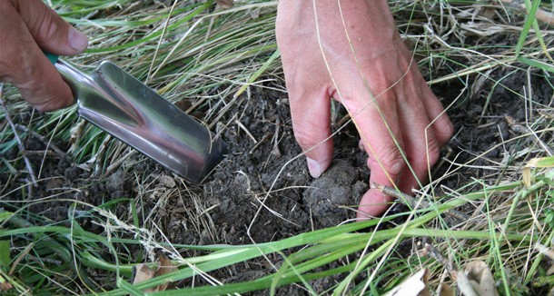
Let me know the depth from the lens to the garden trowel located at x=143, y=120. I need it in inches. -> Estimated at 27.9 inches.
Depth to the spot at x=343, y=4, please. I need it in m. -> That's 0.654 metres.
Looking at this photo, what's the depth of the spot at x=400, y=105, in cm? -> It's roughly 66.0 centimetres from the lens.
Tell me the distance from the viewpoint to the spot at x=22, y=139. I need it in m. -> About 0.767 metres from the camera.
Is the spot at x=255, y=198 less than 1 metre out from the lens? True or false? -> true
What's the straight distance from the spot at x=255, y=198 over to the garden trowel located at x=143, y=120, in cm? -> That's roughly 11.1 centimetres.
